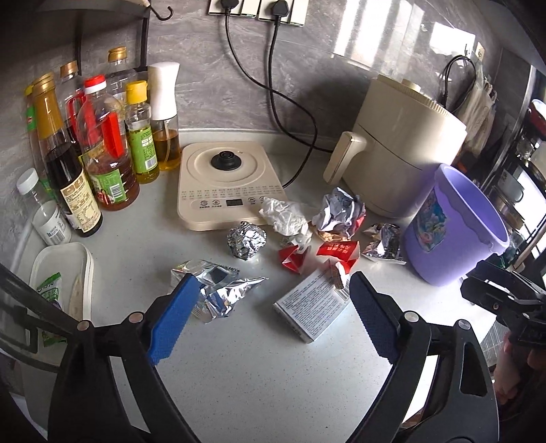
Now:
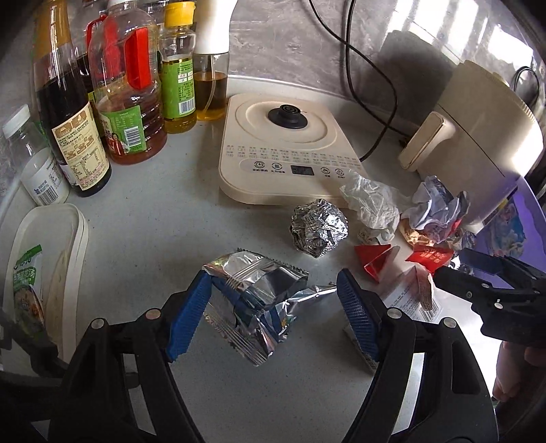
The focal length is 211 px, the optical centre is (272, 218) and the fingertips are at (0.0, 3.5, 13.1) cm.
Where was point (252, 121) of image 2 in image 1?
[198, 169]
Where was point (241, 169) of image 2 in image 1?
[191, 208]
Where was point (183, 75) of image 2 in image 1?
[145, 140]
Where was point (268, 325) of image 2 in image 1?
[216, 306]
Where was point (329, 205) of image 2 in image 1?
[249, 224]
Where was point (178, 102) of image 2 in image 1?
[144, 160]
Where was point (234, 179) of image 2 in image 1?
[187, 215]
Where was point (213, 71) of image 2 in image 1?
[167, 131]
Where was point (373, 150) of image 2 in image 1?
[299, 172]
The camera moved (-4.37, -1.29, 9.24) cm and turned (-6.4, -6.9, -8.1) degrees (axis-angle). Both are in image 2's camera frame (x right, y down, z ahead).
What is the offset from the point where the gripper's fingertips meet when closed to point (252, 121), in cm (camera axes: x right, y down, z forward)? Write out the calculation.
Match in image 1: (198, 169)
Lens distortion: too large to triangulate
Estimated depth ≈ 25.1 cm
Right of the camera ≈ -2.6 cm
Down from the camera ≈ -12.6 cm
From the fingertips = (right, down, depth) − fingertips = (-2.6, -12.6, 25.1) − (0.0, 3.5, 13.1) = (-2.6, -16.1, 12.0) cm
Would the fingertips close on that exact spot? no
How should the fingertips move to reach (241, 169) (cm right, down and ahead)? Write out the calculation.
Match in image 1: (191, 208)
Lens distortion: too large to triangulate
Estimated depth ≈ 19.6 cm
Right of the camera ≈ -3.0 cm
Down from the camera ≈ -4.7 cm
From the fingertips = (right, down, depth) − fingertips = (-3.0, -4.7, 19.6) − (0.0, 3.5, 13.1) = (-3.0, -8.2, 6.5) cm
Would the fingertips close on that exact spot? no
